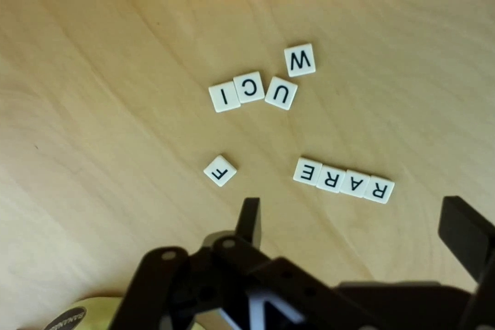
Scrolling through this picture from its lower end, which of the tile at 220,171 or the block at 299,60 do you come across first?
The tile.
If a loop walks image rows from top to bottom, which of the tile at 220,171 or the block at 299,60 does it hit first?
The block.
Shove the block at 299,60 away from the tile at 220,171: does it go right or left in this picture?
Right.
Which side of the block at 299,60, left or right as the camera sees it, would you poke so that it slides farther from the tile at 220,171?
Left.
